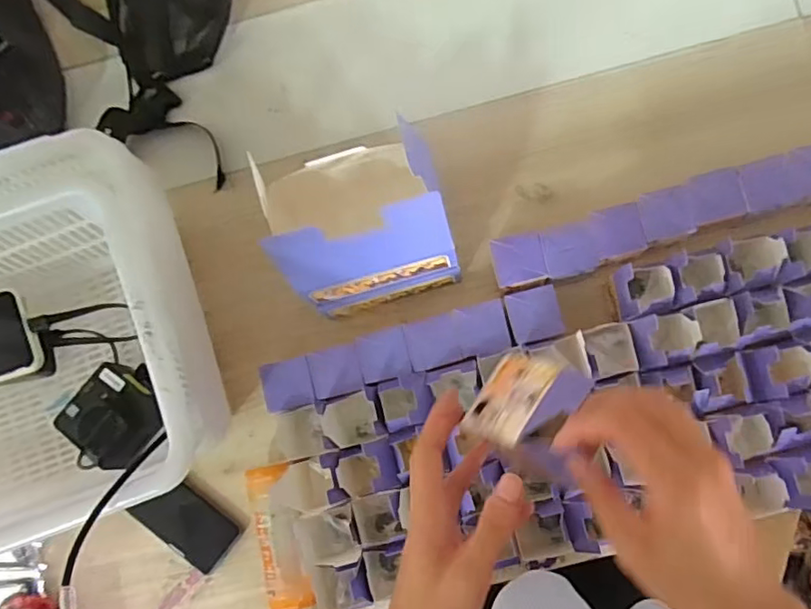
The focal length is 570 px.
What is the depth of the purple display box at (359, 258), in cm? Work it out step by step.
Opposite edges: (290, 288), (434, 166)
True size ≈ 21.2 cm
Size in the image = sqrt((434 - 290)^2 + (288 - 166)^2) = 189 px
Distance = focal length * true size / size in the image = 570 * 21.2 / 189 = 63.9 cm
